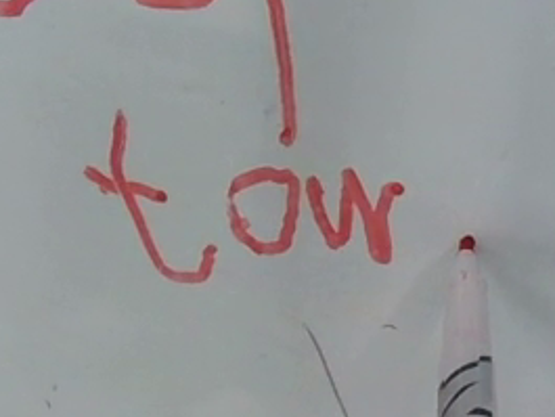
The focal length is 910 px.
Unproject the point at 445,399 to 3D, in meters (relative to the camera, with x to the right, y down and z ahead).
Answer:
(0.027, 0.031, 0.145)

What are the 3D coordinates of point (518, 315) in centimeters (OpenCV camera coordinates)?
(5.2, 2.3, 19.0)

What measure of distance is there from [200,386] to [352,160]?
0.079 m

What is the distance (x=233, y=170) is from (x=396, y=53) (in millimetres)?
44

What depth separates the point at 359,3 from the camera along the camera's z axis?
0.544 ft

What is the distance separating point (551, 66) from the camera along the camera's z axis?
6.29 inches

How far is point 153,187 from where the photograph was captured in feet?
0.662

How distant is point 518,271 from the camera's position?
18.4 cm

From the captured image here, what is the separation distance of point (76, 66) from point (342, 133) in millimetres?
52

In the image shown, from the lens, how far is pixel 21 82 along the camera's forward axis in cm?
19.7

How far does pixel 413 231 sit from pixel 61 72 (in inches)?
2.91

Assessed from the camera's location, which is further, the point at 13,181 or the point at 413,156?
the point at 13,181

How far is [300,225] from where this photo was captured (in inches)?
7.70

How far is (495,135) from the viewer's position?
0.170 meters

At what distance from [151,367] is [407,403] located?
0.207ft

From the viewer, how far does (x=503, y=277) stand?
0.611ft

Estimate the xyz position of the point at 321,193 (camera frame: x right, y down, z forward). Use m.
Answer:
(0.009, -0.003, 0.190)

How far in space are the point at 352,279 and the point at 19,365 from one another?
0.094 m

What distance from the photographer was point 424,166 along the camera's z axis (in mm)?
179
